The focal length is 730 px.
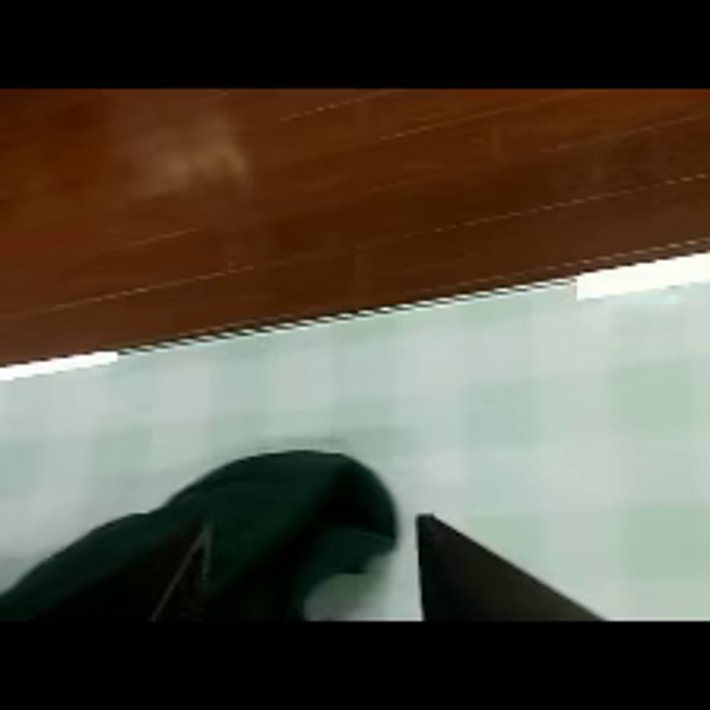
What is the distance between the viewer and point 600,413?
0.39 meters

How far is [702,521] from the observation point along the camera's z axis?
35.2 cm

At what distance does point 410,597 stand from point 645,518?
0.405 feet

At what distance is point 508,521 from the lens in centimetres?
37.9

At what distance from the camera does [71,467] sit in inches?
18.53

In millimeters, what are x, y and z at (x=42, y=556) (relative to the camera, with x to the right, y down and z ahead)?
(-164, 100, 450)

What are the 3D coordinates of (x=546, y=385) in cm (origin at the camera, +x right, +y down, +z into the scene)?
(13.2, -0.5, 40.1)

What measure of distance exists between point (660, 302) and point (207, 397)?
0.892 feet

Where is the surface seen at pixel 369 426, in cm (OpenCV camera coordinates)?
(3.5, 1.8, 42.2)

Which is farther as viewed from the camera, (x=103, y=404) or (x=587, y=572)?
(x=103, y=404)

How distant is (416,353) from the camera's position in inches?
17.05

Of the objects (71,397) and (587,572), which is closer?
(587,572)

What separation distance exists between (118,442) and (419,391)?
196 mm

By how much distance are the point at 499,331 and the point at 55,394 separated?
29.8 cm

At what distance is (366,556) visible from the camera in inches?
15.53

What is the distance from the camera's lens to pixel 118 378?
49.1 cm

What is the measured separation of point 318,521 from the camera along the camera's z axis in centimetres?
40.4

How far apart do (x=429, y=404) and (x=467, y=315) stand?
0.06 meters

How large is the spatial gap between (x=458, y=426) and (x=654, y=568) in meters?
0.12

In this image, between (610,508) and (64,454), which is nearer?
(610,508)

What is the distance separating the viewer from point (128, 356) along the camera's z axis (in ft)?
1.62
